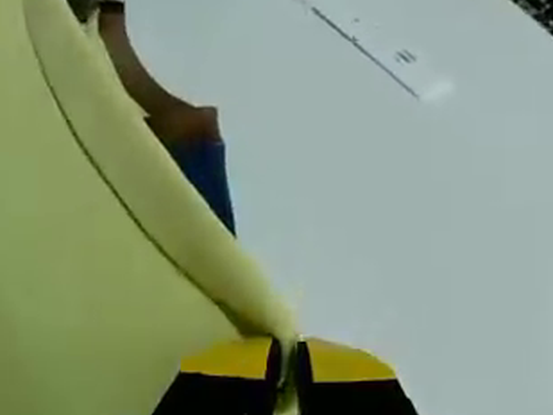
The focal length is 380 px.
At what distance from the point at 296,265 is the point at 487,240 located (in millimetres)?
114

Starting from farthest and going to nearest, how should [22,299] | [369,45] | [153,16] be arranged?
1. [369,45]
2. [153,16]
3. [22,299]

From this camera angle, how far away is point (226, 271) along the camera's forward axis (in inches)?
4.97

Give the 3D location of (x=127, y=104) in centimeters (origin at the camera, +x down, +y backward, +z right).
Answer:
(-4.2, -14.6, -6.2)

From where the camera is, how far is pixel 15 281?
0.104 metres

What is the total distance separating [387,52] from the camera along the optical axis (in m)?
0.265

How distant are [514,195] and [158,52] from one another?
0.787 feet

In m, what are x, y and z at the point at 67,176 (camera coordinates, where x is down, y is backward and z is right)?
(-0.010, -0.129, -0.080)

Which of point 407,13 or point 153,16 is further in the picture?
point 407,13

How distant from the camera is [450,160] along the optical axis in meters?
0.216

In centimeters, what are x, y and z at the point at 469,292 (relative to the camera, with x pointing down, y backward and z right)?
(4.4, -16.5, 9.3)

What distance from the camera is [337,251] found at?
0.522ft

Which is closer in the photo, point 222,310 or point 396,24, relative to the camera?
point 222,310

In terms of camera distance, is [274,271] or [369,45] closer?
[274,271]

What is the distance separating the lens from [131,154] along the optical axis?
0.138 meters

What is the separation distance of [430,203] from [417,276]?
0.046 meters

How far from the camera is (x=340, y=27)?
267mm

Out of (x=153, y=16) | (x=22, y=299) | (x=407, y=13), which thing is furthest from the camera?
(x=407, y=13)

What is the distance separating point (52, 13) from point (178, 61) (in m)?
0.080

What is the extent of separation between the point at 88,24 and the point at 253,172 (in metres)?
0.130

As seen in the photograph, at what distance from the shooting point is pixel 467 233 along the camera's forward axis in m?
0.186

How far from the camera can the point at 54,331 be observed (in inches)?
4.04
